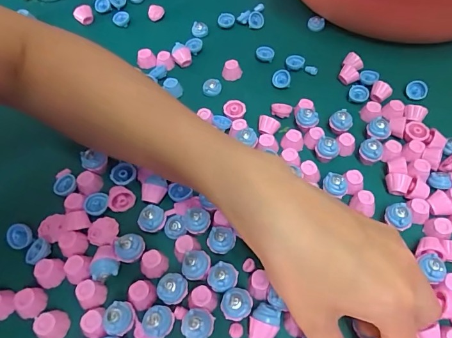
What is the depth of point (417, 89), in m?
0.363
